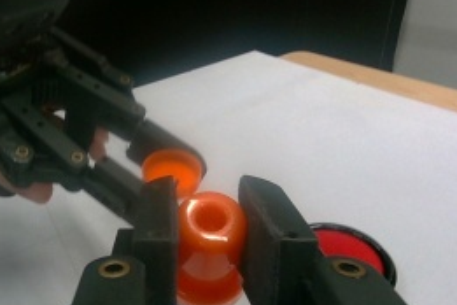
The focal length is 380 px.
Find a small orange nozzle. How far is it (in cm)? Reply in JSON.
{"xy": [175, 163], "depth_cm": 17.2}
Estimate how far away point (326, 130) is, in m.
0.38
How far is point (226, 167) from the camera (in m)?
0.35
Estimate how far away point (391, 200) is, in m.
0.28
